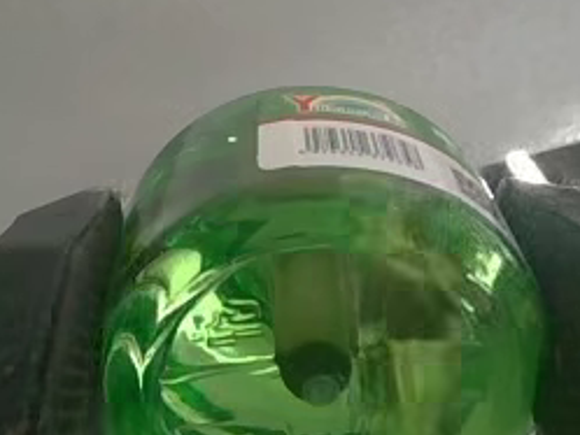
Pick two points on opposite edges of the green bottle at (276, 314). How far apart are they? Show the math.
Actual span: about 4.0 cm
Opposite edges: (115, 294), (541, 347)
Span in pixels = sqrt((541 - 115)^2 + (347 - 294)^2) = 429 px
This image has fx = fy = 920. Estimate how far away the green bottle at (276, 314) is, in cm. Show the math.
Distance = focal length * actual span / span in pixels = 920 * 4.0 / 429 = 8.6 cm
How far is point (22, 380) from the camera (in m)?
0.065
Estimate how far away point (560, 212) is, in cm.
8.4
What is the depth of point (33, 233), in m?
0.086
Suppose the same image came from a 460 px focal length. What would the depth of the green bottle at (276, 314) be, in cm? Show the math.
Distance = focal length * actual span / span in pixels = 460 * 4.0 / 429 = 4.3 cm
